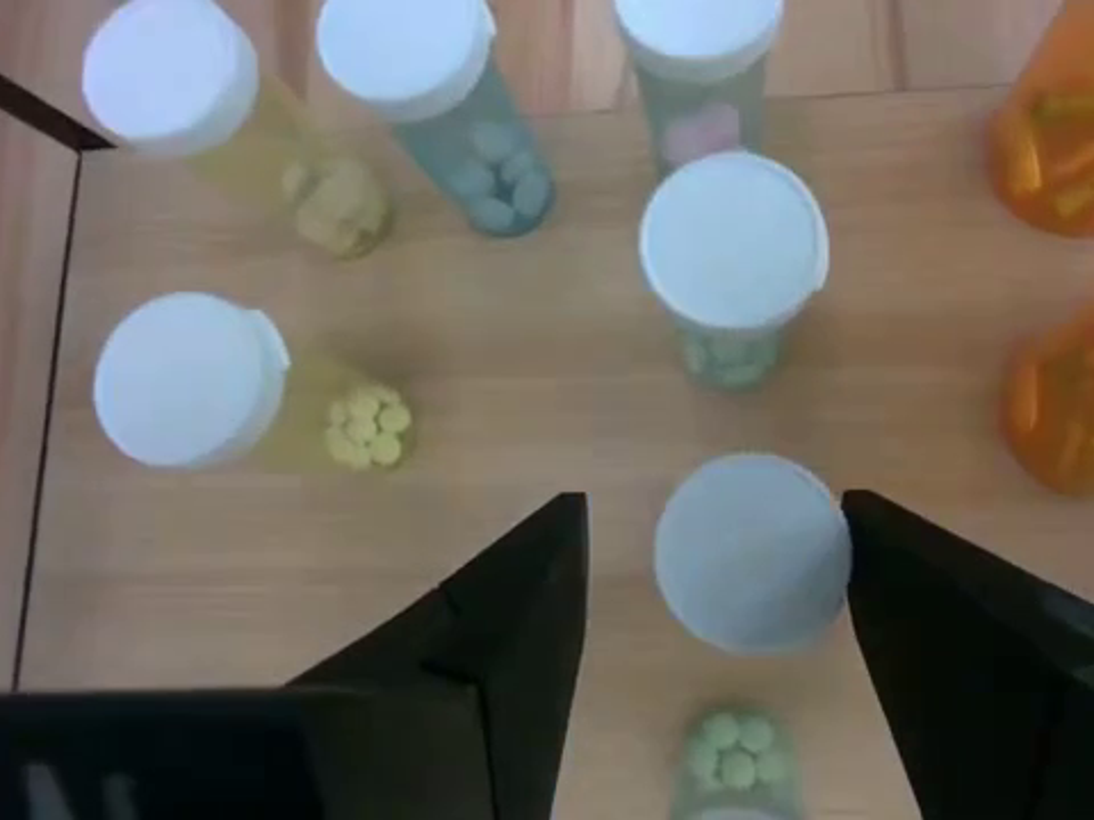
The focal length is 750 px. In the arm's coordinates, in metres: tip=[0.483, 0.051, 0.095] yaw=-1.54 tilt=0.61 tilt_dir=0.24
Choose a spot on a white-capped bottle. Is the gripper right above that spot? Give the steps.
White-capped bottle: pixel (750, 554)
Where the gripper would land: (730, 532)
Gap right in the image: about 0.003 m
Gap up in the image: about -0.004 m
Image right, in the arm's axes = (cos(yaw), sin(yaw)) = (cos(-1.54), sin(-1.54)) = (0.031, -1.000)
Image up, in the arm's axes = (-sin(yaw), cos(yaw)) = (1.000, 0.031)
Move = gap right * image right + gap up * image up = 0.003 * (0.031, -1.000) + (-0.004) * (1.000, 0.031) = (-0.004, -0.003) m
New position = tip + move = (0.483, 0.051) + (-0.004, -0.003) = (0.479, 0.048) m
Distance to move = sqrt((-0.004)^2 + (-0.003)^2) = 0.005 m
Lined up (within 0.02 m)? 0.005 < 0.02, so yes
